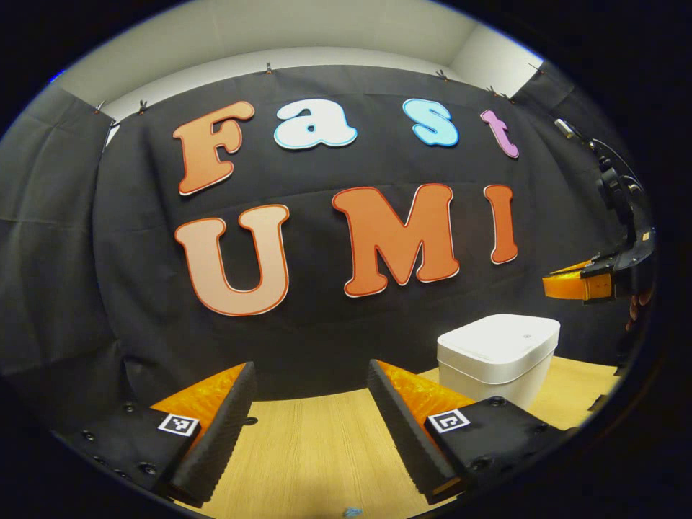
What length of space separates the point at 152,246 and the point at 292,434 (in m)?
0.71

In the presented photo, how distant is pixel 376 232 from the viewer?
57.3cm

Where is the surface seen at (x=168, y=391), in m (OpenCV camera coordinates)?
(-0.512, 0.464, 0.430)

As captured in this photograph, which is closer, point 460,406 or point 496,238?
point 460,406

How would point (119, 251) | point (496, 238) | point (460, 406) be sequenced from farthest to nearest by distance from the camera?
1. point (496, 238)
2. point (119, 251)
3. point (460, 406)

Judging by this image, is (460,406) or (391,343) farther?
(391,343)

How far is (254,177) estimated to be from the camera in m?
0.52

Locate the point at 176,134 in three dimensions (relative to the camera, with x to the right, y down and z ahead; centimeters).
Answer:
(-50.0, -45.8, 47.2)

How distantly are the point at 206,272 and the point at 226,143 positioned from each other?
419mm

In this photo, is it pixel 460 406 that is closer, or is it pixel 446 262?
pixel 460 406

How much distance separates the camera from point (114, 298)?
40.3 cm

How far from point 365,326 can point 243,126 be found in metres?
0.75

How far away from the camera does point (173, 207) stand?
19.13 inches

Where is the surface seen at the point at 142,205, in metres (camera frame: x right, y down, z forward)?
(-0.581, -0.189, 0.462)

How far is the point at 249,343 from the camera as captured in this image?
1.866 ft

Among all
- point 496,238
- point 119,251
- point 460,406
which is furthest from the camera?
point 496,238

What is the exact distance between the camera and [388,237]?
578 millimetres

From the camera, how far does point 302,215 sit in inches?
21.71

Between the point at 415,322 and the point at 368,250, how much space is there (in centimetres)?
30.2

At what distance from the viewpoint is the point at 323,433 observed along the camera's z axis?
44.1 centimetres

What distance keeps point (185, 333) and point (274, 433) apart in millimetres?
414

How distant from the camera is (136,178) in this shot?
1.462ft

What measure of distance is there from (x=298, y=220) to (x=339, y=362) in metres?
0.48
